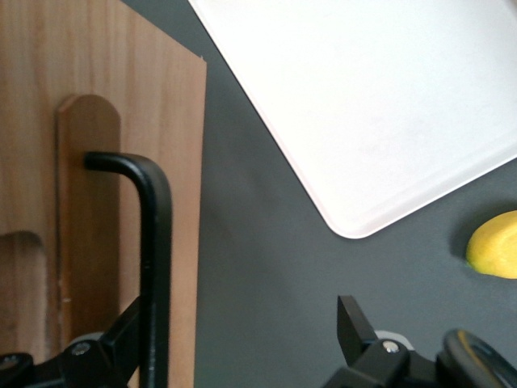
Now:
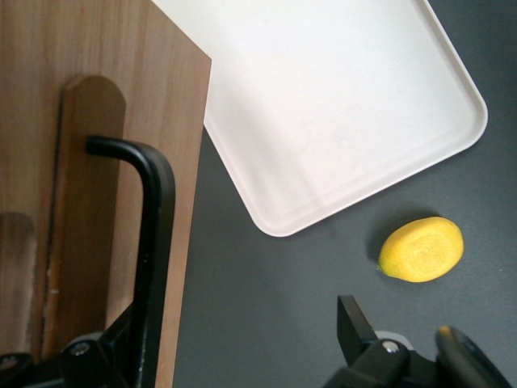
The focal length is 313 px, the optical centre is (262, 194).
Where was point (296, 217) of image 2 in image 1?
[371, 217]
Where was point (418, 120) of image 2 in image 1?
[503, 106]
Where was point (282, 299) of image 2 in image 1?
[360, 301]
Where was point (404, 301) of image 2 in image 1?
[494, 298]
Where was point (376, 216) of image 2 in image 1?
[458, 211]
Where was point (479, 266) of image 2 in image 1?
out of view
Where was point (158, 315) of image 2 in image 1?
on the gripper
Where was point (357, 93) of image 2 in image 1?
[432, 84]
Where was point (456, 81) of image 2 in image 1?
out of view
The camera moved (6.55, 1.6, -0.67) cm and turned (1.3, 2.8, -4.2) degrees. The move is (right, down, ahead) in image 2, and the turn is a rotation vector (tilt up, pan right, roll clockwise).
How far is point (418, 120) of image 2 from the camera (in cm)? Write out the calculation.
Same point in image 1: (503, 106)
Lens distortion: small
Without the rotation = (503, 106) rotated by (-1.3, -2.8, 4.2) degrees = (484, 133)
Parallax in x = 484 - 418 = 66 px
Pixels from centre = 484 - 262 = 222 px
Depth = (focal length * move right - pixels from centre * move ahead) / parallax = (313 * 6.55 - 222 * (-0.67)) / 66 = (2050.15 - (-148.74)) / 66 = 2198.89 / 66 = 33.3 cm
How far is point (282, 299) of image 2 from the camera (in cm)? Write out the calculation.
Same point in image 1: (360, 301)
Lens distortion: small
Without the rotation = (360, 301) rotated by (-1.3, -2.8, 4.2) degrees = (336, 314)
Parallax in x = 336 - 282 = 54 px
Pixels from centre = 336 - 262 = 74 px
Depth = (focal length * move right - pixels from centre * move ahead) / parallax = (313 * 6.55 - 74 * (-0.67)) / 54 = (2050.15 - (-49.58)) / 54 = 2099.73 / 54 = 38.9 cm
